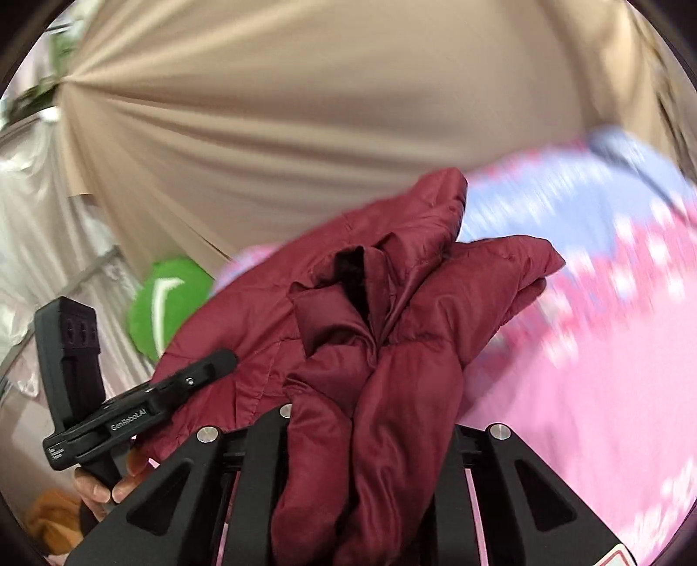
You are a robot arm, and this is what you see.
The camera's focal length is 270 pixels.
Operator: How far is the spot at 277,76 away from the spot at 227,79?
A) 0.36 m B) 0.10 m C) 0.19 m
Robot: B) 0.10 m
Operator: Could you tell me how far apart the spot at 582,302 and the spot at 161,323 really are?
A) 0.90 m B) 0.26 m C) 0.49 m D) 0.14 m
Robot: A) 0.90 m
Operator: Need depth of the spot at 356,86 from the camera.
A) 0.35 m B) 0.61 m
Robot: A) 0.35 m
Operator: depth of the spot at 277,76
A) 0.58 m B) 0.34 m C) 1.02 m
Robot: B) 0.34 m
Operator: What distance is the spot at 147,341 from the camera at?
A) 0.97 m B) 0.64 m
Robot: B) 0.64 m
